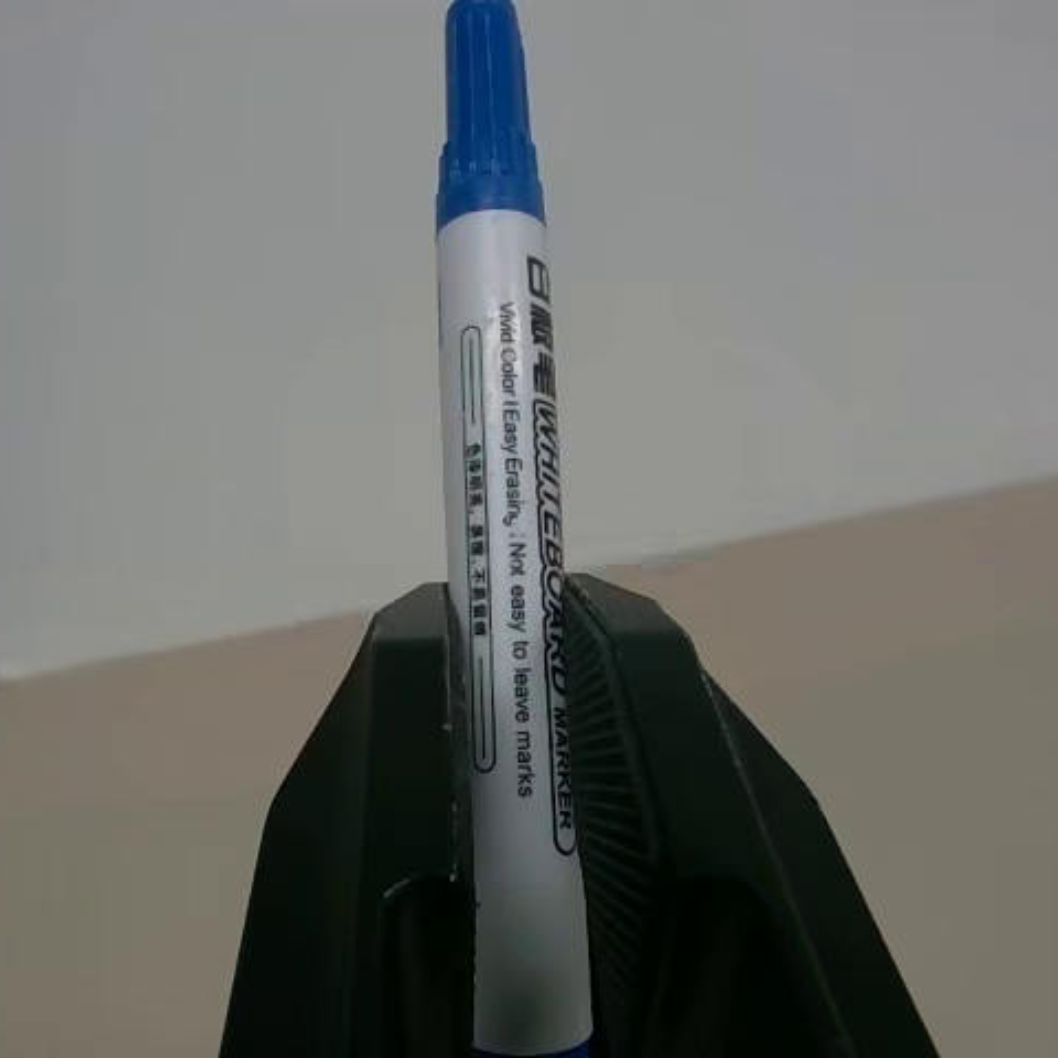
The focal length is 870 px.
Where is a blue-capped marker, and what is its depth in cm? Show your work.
Position in the image: (497, 285)
Endpoints: (449, 532), (561, 526)
Apparent size = √((561 − 449)² + (532 − 526)²) = 112 px
Real size ≈ 1.2 cm
Depth = focal length × real size / apparent size = 870 × 1.2 / 112 = 9.3 cm
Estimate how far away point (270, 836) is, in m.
0.063
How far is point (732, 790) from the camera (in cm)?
6.3
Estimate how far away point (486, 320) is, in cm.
9.7
